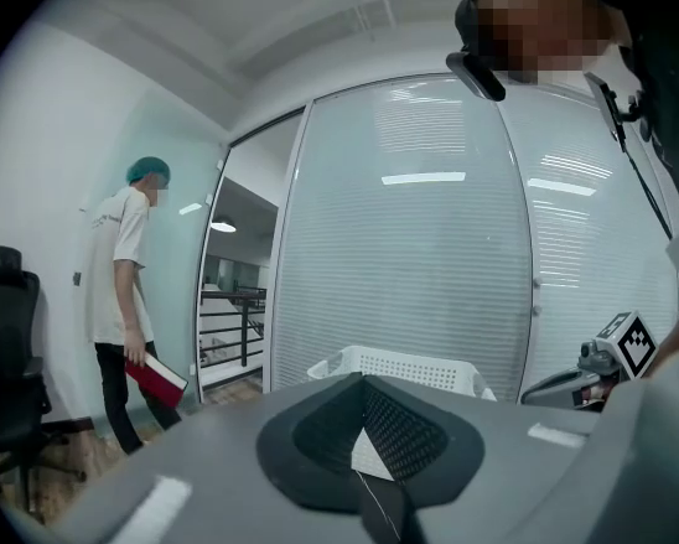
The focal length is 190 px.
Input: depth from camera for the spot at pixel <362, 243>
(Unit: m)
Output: About 0.77 metres.
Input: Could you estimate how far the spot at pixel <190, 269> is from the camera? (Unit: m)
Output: About 1.34 metres.
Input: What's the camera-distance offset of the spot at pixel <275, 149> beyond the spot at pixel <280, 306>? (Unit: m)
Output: About 0.89 metres.
